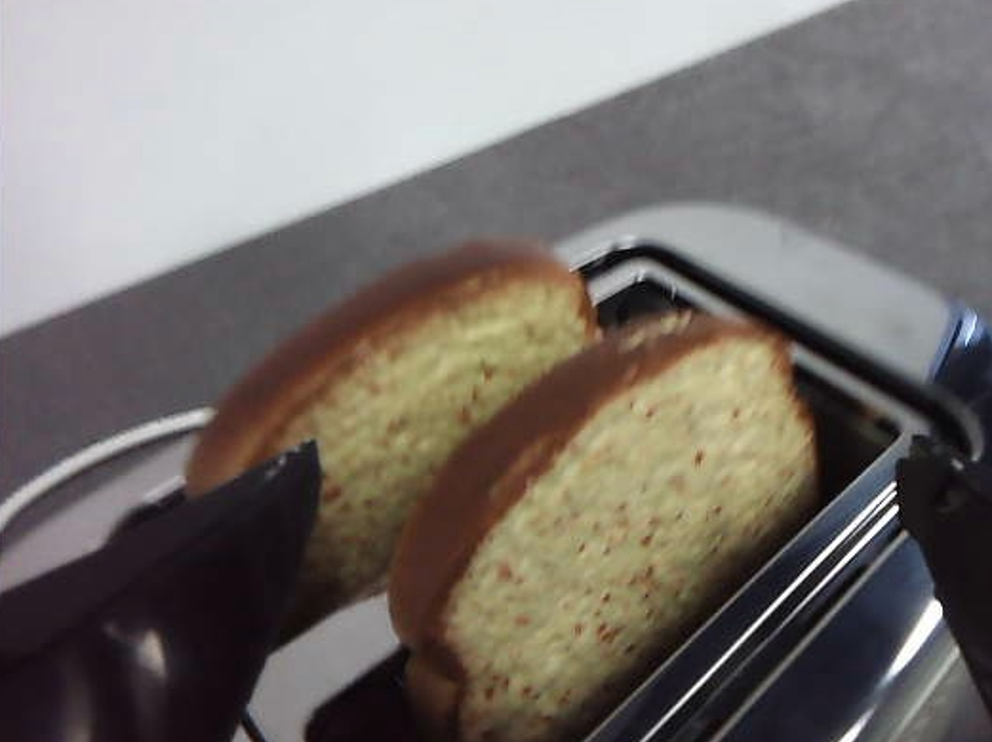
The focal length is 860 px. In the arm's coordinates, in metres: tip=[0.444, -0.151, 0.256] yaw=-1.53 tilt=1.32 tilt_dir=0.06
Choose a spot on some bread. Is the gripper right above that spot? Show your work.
Bread: pixel (623, 493)
Where the gripper would land: (630, 672)
Offset right in the image ≈ 0.001 m
Offset up in the image ≈ 0.023 m
Image right, in the arm's axes = (cos(yaw), sin(yaw)) = (cos(-1.53), sin(-1.53)) = (0.041, -0.999)
Image up, in the arm's axes = (-sin(yaw), cos(yaw)) = (0.999, 0.041)
Move = offset right * image right + offset up * image up = 0.001 * (0.041, -0.999) + 0.023 * (0.999, 0.041) = (0.023, 0.000) m
Target = tip + move = (0.444, -0.151) + (0.023, 0.000) = (0.467, -0.151) m
Length of the move = sqrt(0.023^2 + 0.000^2) = 0.023 m
Lined up (within 0.02 m)? 0.023 >= 0.02, so no
